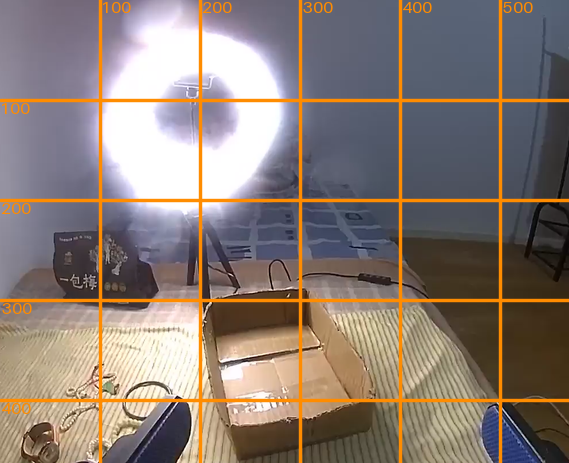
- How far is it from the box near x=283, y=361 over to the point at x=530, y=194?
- 2.174 m
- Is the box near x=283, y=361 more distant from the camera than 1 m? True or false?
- False
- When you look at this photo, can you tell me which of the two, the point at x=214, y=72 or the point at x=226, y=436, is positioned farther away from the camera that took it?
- The point at x=214, y=72
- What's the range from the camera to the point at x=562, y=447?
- 0.553 m
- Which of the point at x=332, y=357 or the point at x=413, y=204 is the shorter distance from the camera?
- The point at x=332, y=357
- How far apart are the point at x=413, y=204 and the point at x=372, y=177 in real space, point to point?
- 0.298 m
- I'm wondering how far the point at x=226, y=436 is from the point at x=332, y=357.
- 0.189 m
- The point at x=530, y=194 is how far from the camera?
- 1.889 m
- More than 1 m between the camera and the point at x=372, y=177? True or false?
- True
